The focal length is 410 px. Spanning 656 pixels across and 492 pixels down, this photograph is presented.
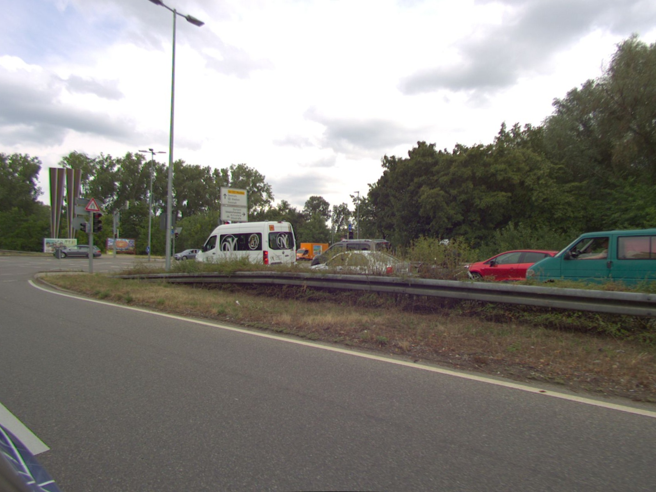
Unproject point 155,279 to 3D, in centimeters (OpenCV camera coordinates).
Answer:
(-631, 118, 1511)

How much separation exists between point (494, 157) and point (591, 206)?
29.3ft

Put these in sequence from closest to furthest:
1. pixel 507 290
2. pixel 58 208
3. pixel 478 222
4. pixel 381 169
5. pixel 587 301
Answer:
1. pixel 587 301
2. pixel 507 290
3. pixel 478 222
4. pixel 381 169
5. pixel 58 208

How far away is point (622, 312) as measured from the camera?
5.42 m

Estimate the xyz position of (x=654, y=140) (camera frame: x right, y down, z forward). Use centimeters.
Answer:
(2221, -695, 2723)

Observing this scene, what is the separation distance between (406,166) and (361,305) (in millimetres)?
33480

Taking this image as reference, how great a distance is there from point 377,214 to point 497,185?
64.1 ft

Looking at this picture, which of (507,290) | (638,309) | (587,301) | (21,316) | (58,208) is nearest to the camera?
(638,309)

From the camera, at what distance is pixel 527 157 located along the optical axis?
3331 centimetres

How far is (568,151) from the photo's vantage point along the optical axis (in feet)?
113

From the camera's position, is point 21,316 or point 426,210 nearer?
point 21,316

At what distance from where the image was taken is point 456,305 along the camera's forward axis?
24.9ft

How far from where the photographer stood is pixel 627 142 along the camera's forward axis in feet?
93.2

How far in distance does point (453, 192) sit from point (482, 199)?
2.53 m

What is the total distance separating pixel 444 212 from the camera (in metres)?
31.7

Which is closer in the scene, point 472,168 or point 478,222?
point 472,168

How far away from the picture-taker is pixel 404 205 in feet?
124

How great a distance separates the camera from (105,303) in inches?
433

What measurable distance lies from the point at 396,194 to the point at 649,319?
120 feet

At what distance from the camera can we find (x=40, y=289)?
15.0m

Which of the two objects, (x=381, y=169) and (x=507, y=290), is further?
(x=381, y=169)

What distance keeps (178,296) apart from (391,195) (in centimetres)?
3133

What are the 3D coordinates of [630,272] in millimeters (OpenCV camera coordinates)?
(6635, 572, 8815)
